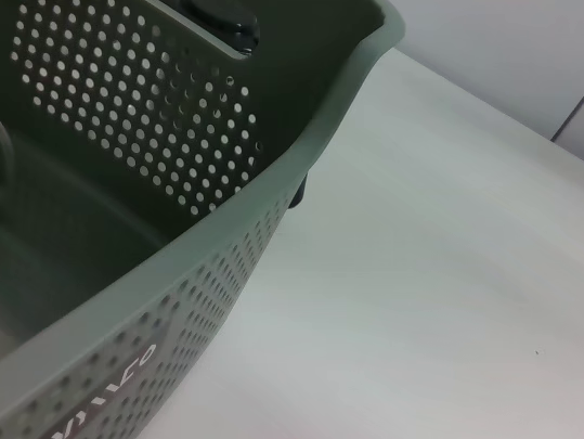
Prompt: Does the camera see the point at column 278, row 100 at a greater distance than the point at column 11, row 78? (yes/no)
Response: no

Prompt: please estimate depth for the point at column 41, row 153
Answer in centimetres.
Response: 41.5

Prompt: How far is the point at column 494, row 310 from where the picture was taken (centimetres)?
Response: 49.8

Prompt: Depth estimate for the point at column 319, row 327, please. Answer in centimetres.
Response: 40.7

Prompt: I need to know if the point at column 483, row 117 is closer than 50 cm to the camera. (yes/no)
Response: no

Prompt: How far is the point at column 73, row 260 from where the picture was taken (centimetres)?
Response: 36.5

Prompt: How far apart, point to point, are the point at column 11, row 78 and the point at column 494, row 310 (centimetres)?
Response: 36.9

